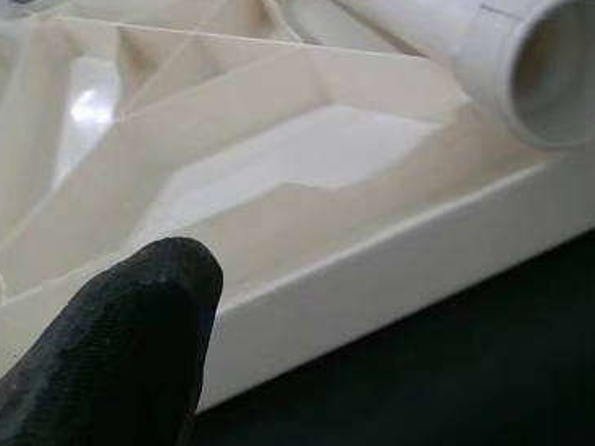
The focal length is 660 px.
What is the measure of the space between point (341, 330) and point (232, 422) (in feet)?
0.14

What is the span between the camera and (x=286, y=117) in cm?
31.6

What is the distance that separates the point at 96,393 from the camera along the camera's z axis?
0.225ft

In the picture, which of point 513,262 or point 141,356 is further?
point 513,262

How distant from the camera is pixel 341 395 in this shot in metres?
0.20

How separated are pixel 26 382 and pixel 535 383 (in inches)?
5.86

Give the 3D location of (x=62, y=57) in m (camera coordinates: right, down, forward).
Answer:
(-0.169, -0.121, 0.503)

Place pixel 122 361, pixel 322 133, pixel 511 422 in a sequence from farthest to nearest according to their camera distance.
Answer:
1. pixel 322 133
2. pixel 511 422
3. pixel 122 361

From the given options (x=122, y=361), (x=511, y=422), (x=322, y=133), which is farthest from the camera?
(x=322, y=133)

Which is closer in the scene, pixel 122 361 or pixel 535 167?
pixel 122 361

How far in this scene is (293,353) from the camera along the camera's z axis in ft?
0.68

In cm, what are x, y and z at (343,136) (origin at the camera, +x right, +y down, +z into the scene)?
(2.1, -3.7, 29.0)

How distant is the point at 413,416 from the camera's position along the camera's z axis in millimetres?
189

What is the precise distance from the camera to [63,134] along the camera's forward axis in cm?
40.1

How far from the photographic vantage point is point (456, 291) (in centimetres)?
20.8

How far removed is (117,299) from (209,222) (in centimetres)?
13.0

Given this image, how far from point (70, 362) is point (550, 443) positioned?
14.2 centimetres

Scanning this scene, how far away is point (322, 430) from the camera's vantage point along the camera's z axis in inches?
7.70

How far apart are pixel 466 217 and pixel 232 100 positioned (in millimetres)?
153

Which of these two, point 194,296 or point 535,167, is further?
point 535,167

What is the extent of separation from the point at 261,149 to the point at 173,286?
22.6cm

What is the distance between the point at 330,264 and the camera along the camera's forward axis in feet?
0.63

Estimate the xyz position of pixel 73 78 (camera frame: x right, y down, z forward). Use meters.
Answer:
(-0.151, -0.099, 0.473)
